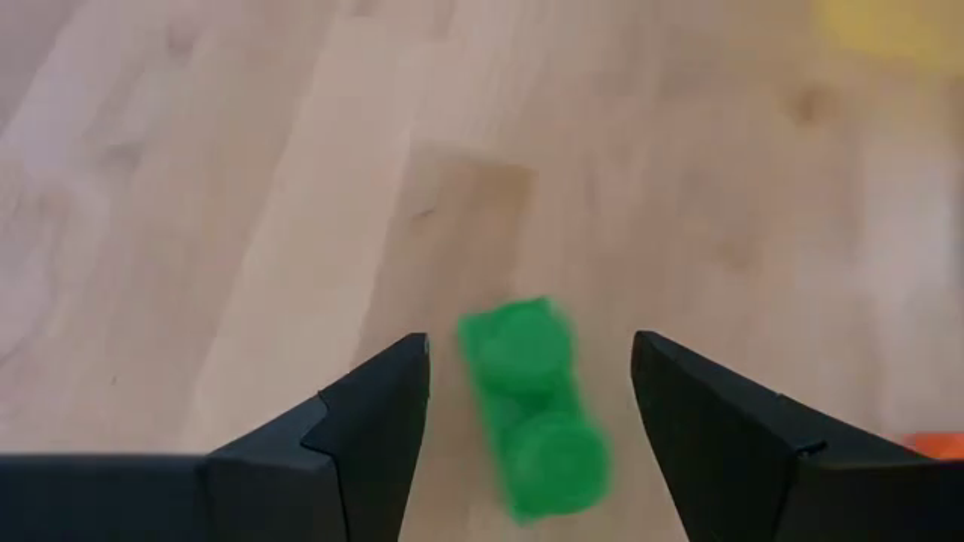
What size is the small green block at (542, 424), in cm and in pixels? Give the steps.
Actual span ≈ 5.9 cm
Opposite edges: (507, 305), (568, 513)
Span in pixels = √((568 - 507)² + (513 - 305)²) = 217 px
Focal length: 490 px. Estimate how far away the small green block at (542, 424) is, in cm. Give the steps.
Depth = focal length × actual span / span in pixels = 490 × 5.9 / 217 = 13.3 cm
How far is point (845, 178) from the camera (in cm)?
20.7
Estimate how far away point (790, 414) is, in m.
0.07
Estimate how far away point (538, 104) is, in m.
0.20
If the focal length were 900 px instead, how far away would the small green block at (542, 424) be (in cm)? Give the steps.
Depth = focal length × actual span / span in pixels = 900 × 5.9 / 217 = 24.5 cm
